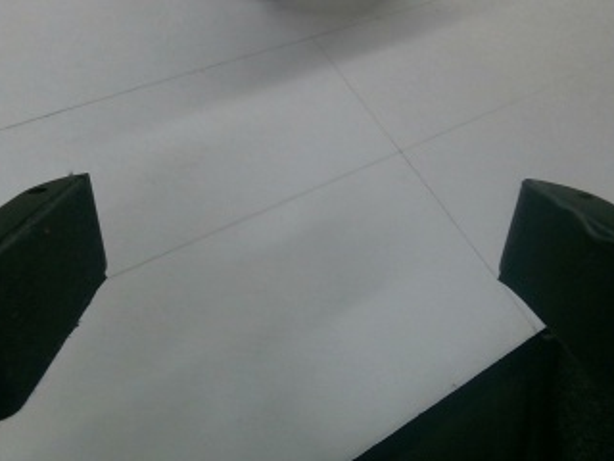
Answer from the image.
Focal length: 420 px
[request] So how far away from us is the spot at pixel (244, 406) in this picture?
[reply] 6.1 inches.
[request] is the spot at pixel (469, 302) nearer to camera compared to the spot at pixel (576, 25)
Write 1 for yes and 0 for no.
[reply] 1
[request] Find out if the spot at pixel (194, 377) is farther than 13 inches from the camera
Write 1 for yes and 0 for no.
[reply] 0
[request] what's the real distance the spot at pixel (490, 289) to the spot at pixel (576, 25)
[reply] 8.7 inches.
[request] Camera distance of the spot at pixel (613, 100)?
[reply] 10.8 inches.
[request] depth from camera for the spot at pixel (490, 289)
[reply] 7.9 inches.
